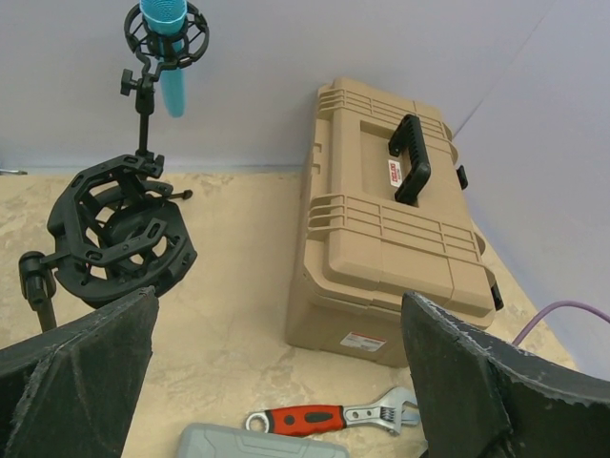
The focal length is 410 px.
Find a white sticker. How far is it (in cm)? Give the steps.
Pixel: (358, 342)
Edges: (343, 338), (381, 346)
Span in the image = √((381 − 343)² + (346 − 338)²) = 39 px
Actual span ≈ 5.6 cm
Depth = focal length × actual span ÷ span in the image = 410 × 5.6 ÷ 39 = 58.9 cm
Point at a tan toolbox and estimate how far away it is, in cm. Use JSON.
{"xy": [368, 248], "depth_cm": 46.2}
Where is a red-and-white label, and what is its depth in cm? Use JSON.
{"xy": [394, 172], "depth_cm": 60.4}
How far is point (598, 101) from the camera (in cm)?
70.9
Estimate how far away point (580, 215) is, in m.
0.746
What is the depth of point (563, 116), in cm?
76.4
